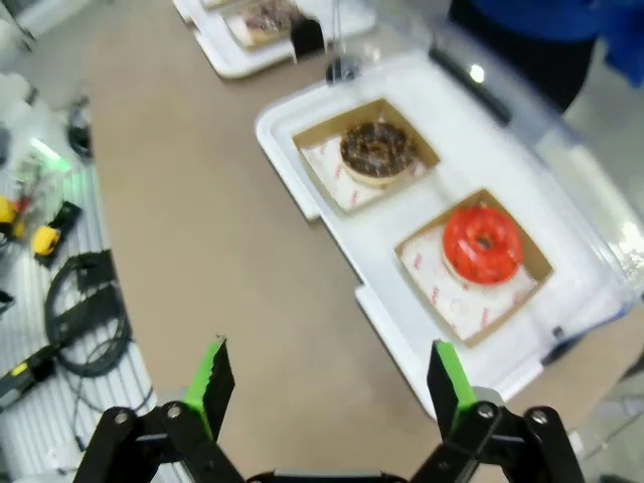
[INFO] depth reading for the spot at (292, 257): 42.1 cm.
[INFO] depth at the spot at (509, 185): 43.1 cm.
[INFO] depth reading for the spot at (559, 282): 37.5 cm.
[INFO] the spot at (217, 184) depth value: 47.0 cm.
